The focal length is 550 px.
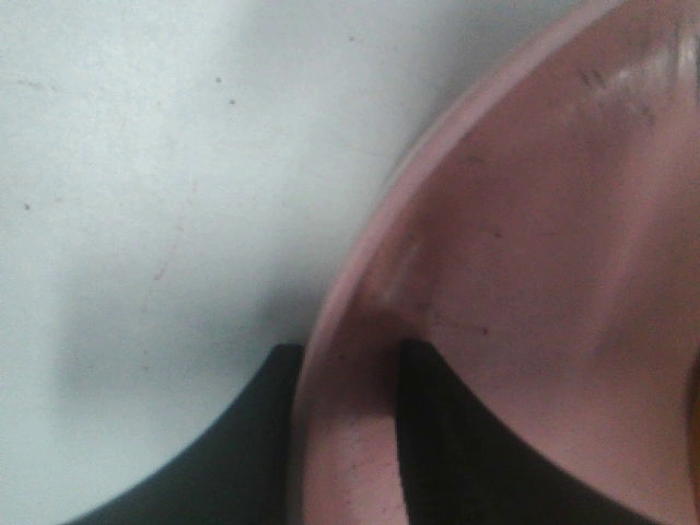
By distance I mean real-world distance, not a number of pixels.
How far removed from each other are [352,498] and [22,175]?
9.5 centimetres

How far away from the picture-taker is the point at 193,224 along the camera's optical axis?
0.373 feet

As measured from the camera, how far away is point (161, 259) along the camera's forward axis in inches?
4.53

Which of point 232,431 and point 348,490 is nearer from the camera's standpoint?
point 232,431

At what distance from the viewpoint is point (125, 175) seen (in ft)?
0.36

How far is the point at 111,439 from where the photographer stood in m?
0.13

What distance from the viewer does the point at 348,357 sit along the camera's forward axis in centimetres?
11.2

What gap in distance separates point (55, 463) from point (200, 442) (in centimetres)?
7.1

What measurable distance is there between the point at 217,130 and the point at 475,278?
60mm

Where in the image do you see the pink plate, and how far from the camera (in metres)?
[524, 272], 0.112 metres

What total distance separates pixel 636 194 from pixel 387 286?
53 millimetres

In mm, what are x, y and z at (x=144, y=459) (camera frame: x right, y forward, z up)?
(-48, 129, -51)

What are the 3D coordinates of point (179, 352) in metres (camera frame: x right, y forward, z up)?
(-0.038, 0.122, -0.025)

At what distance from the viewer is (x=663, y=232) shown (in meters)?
0.11

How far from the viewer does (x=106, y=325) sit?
0.12m

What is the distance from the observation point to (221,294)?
119mm

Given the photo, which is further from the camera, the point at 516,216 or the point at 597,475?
the point at 597,475

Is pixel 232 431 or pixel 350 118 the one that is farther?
pixel 350 118
